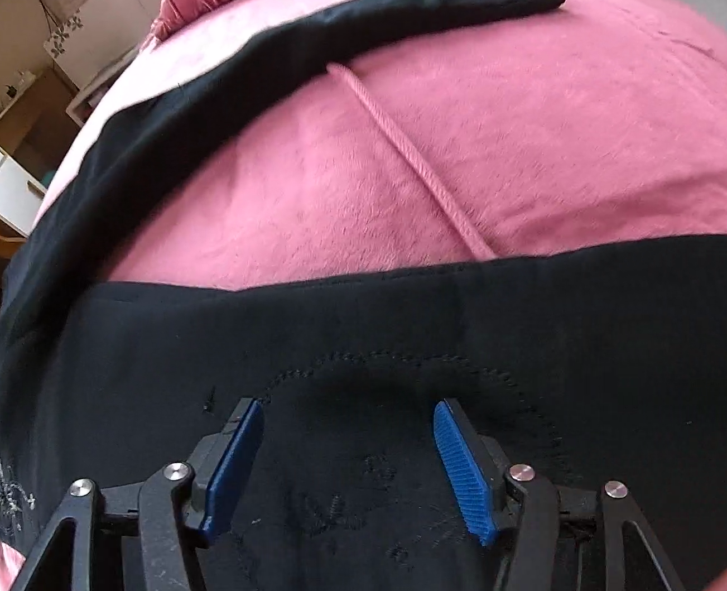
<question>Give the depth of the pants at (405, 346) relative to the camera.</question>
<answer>125 mm</answer>
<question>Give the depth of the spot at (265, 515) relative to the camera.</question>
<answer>109 mm</answer>
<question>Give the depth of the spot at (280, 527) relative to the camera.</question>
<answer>106 mm</answer>
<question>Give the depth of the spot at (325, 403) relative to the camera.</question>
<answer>124 mm</answer>
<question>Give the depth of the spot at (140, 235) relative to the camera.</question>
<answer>201 mm</answer>
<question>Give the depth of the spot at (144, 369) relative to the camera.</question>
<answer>148 mm</answer>
